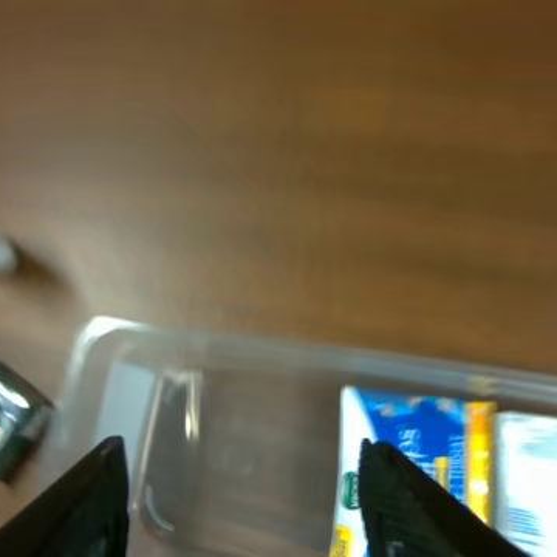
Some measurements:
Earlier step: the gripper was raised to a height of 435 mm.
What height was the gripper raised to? The gripper was raised to 435 mm.
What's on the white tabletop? The tabletop is brown, not white, and a see-through bin is on it.
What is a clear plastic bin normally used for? It is normally used for holding and storing things.
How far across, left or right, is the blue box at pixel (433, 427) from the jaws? Right by 9.6 centimeters.
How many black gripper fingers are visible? Two black gripper fingers are visible.
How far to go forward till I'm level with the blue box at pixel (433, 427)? 14.2 centimeters.
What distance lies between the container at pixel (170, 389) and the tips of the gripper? 26.0 centimeters.
